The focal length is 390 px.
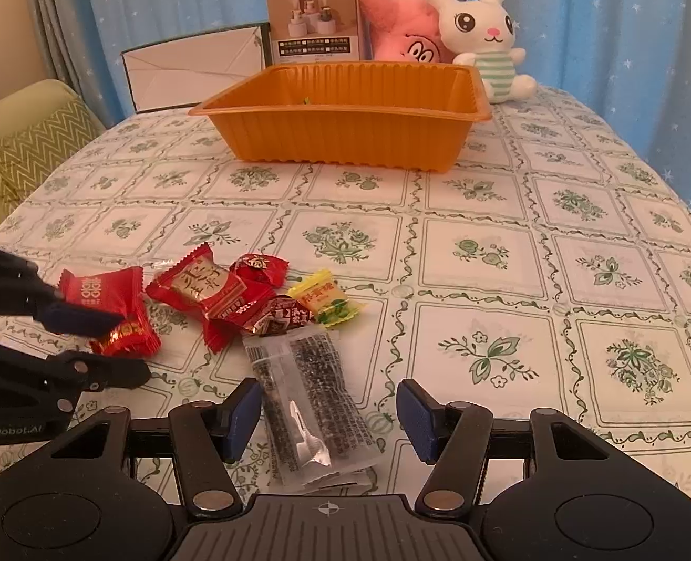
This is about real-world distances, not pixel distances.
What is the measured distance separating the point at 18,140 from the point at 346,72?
1.117m

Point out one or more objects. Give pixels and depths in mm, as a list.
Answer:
- product box [313,24]: 490 mm
- white bunny plush [484,39]: 439 mm
- small red packet [127,336]: 197 mm
- pink plush [402,32]: 489 mm
- white envelope-like box [194,69]: 540 mm
- orange tray [345,153]: 347 mm

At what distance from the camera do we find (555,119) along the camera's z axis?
465mm

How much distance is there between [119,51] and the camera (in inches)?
40.15

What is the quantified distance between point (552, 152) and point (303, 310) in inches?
13.50

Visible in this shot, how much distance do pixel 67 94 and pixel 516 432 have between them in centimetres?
158.5

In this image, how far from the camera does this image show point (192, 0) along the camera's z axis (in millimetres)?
804

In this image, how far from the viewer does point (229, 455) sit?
3.32 inches

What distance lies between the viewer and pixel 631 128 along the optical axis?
62.5 centimetres

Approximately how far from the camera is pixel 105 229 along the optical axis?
0.320 meters

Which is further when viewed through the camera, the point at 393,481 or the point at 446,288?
the point at 446,288

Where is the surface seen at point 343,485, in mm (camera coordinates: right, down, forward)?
(0, 84, 145)

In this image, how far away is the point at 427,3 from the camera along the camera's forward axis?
47.3 centimetres

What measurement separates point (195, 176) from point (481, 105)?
0.286 metres

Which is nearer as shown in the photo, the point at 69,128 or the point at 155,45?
the point at 155,45

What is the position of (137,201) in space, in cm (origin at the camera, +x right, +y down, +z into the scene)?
(-20.8, -8.1, 35.2)

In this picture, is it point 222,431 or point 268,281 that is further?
point 268,281

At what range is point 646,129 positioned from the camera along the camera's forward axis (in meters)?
0.607
